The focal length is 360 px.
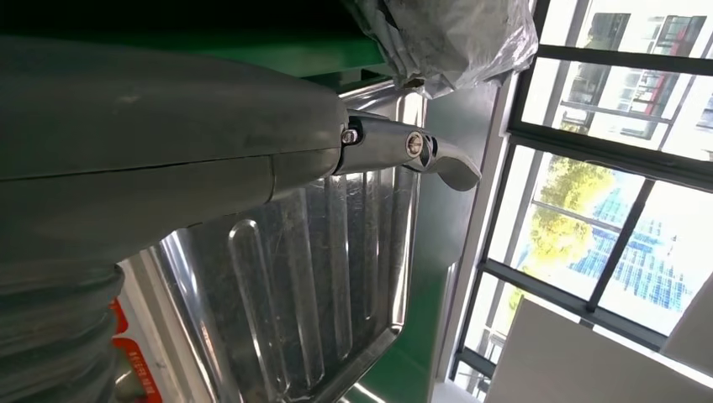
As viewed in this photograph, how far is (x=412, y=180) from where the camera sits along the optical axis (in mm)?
369

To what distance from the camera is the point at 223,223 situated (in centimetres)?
22.8

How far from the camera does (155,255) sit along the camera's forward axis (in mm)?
196

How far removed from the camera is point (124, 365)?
0.737 ft
